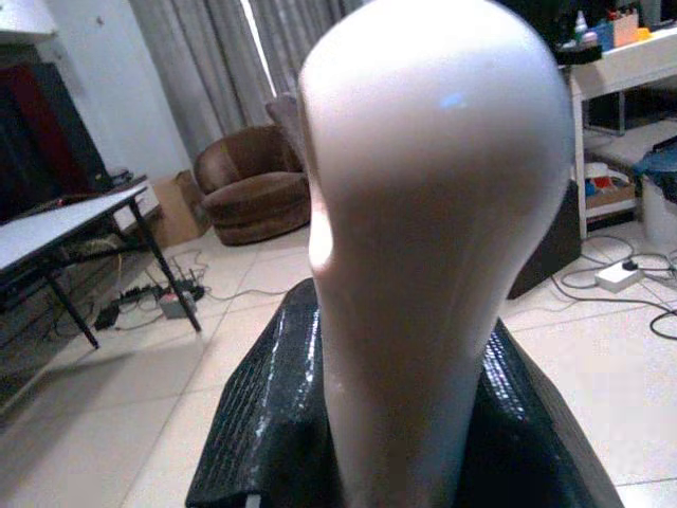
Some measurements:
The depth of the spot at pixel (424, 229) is 61 mm.
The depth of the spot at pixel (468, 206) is 60 mm.
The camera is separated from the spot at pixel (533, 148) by 61 mm.
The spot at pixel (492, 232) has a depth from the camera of 64 mm.
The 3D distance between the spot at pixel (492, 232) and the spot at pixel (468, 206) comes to 7 mm.
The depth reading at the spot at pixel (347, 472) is 63 mm.
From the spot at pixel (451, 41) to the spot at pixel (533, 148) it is 19 mm.
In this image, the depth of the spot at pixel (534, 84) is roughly 61 mm.
